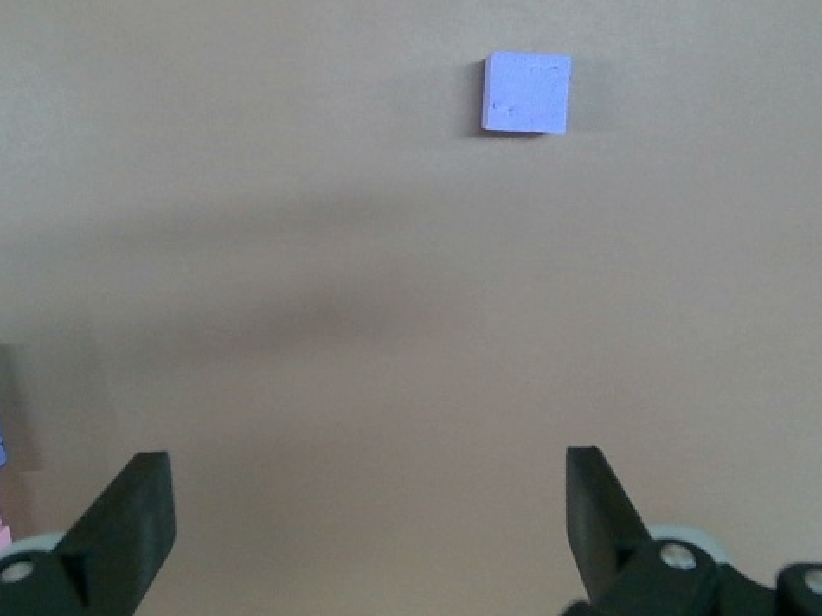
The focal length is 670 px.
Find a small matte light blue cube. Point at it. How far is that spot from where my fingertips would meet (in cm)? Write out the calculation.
Where the fingertips would meet: pixel (371, 457), depth ≈ 16.4 cm
Small matte light blue cube: pixel (525, 82), depth ≈ 50.9 cm
Forward = object depth − fingertip depth = 50.9 − 16.4 = 34.5 cm
Right of the fingertips ≈ 9.4 cm
Down from the fingertips ≈ -16.0 cm
Straight-line distance = √(forward² + right² + down²) = √(34.5² + 9.4² + (-16.0)²) = 39.2 cm
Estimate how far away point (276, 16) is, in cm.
56.2
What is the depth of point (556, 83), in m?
0.51
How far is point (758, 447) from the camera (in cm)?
61.0
